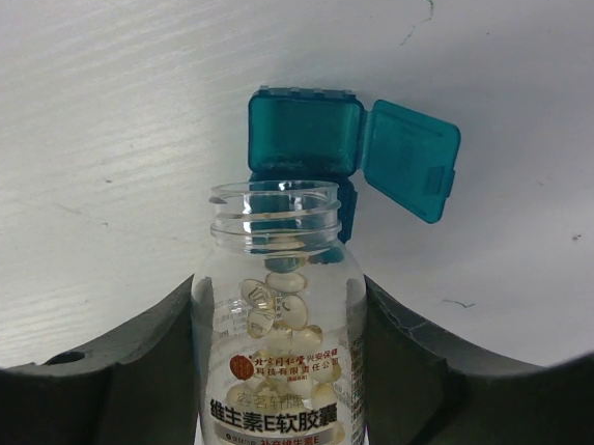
**Question:** Compared with the spot at (379, 101), is the spot at (122, 314) farther from the camera? Return a boolean.
**Answer:** true

**Question:** From the camera, how far is the spot at (390, 73) in inches? Digits only.
**Answer:** 5.9

**Question:** Quick one: depth of the spot at (517, 223) in inches? Digits only.
**Answer:** 7.1

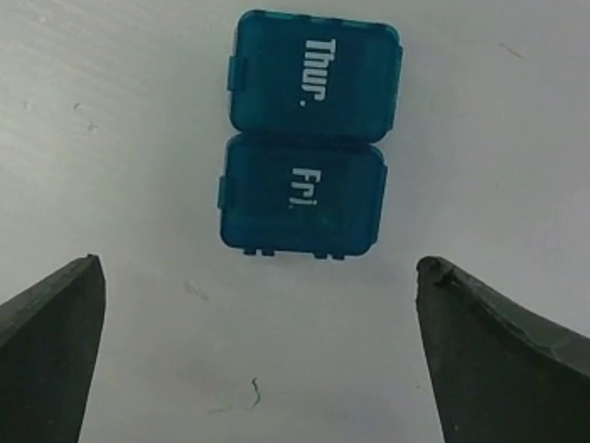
**Question:** Compared with the spot at (316, 199), is the spot at (498, 342) farther from the camera? Return a boolean.
**Answer:** false

**Question:** From the camera, how far is the spot at (331, 125) in inches? Digits only.
**Answer:** 6.1

**Question:** Quick one: depth of the spot at (307, 191) in inches? Digits only.
**Answer:** 6.3

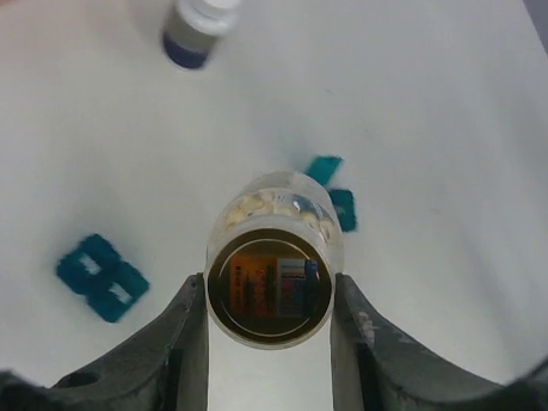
**Question:** Compared with the spot at (177, 339), is the spot at (159, 86) farther from the camera? Return a boolean.
**Answer:** true

**Question:** From the camera, how far is the spot at (388, 153) in inches? Digits only.
**Answer:** 19.4

**Question:** Quick one: depth of the spot at (456, 237) in inches? Digits only.
**Answer:** 20.0

